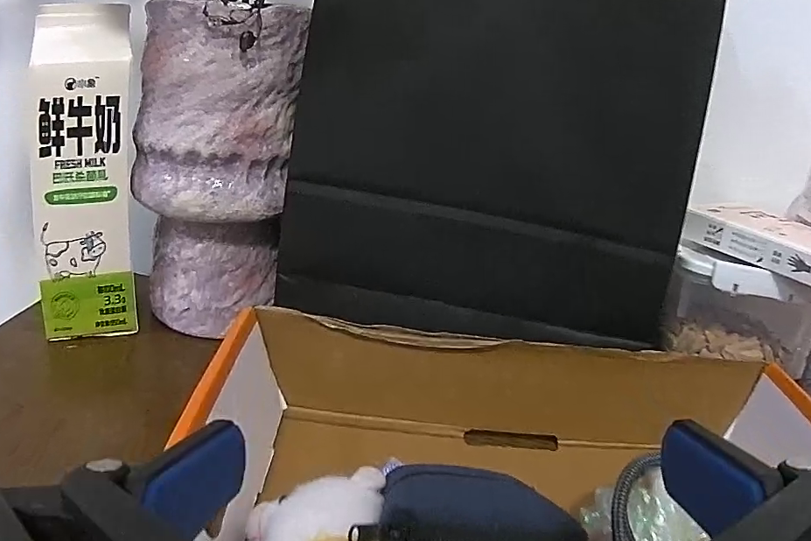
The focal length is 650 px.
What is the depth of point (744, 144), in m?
0.481
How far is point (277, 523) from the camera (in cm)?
23.0
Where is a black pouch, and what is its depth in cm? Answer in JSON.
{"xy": [469, 524], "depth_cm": 19.9}
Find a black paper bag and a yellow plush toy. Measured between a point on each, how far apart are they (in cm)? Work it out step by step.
Black paper bag: at (508, 70), depth ≈ 38.0 cm
Yellow plush toy: at (299, 537), depth ≈ 21.2 cm
Gap in the image plane ≈ 23.0 cm
Depth gap = 38.0 - 21.2 = 16.8 cm
Straight-line distance = √(gap in the image plane² + depth gap²) = √(23.0² + 16.8²) = 28.5 cm
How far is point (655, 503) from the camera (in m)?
0.268
